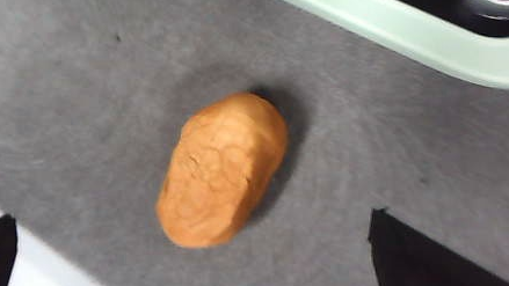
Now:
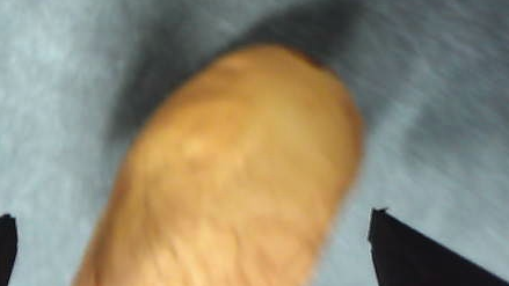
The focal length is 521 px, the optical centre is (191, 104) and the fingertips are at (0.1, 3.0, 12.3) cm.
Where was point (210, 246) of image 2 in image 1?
[210, 159]
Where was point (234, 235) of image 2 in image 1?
[219, 153]
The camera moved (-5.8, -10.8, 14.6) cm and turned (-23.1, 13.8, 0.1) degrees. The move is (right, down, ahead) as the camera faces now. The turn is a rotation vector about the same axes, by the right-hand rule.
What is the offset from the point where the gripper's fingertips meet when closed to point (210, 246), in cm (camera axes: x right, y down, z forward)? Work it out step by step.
Same point in image 1: (210, 159)
Lens distortion: small
Without the rotation = (210, 159) rotated by (23.1, -13.8, -0.1) degrees = (79, -58)
Shift in y = -58 - 246 = -304 px
Pixels from centre = -58 - 104 = -162 px
Depth = (focal length · move down - pixels from centre · move ahead) / shift = (521 · (-10.8) - (-162) · 14.6) / (-304) = (-5626.8 - (-2365.2)) / (-304) = -3261.6 / (-304) = 10.7 cm
Right of the camera = (x - centre x) · depth / focal length = (210 - 191) · 10.7 / 521 = 0.4 cm
Down from the camera = (y - centre y) · depth / focal length = (246 - 104) · 10.7 / 521 = 2.9 cm
Offset = (right, down, depth) - fingertips = (0.4, 2.9, 10.7) - (0.1, 3.0, 12.3) = (0.3, -0.1, -1.6) cm
If I closed now, would that point be between the fingertips? yes
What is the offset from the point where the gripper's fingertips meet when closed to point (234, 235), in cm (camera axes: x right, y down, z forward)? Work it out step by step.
Same point in image 1: (219, 153)
Lens distortion: small
Without the rotation = (219, 153) rotated by (23.1, -13.8, -0.1) degrees = (89, -65)
Shift in y = -65 - 235 = -300 px
Pixels from centre = -65 - 104 = -169 px
Depth = (focal length · move down - pixels from centre · move ahead) / shift = (521 · (-10.8) - (-169) · 14.6) / (-300) = (-5626.8 - (-2467.4)) / (-300) = -3159.4 / (-300) = 10.5 cm
Right of the camera = (x - centre x) · depth / focal length = (234 - 191) · 10.5 / 521 = 0.9 cm
Down from the camera = (y - centre y) · depth / focal length = (235 - 104) · 10.5 / 521 = 2.6 cm
Offset = (right, down, depth) - fingertips = (0.9, 2.6, 10.5) - (0.1, 3.0, 12.3) = (0.8, -0.4, -1.8) cm
If I closed now, would that point be between the fingertips? yes
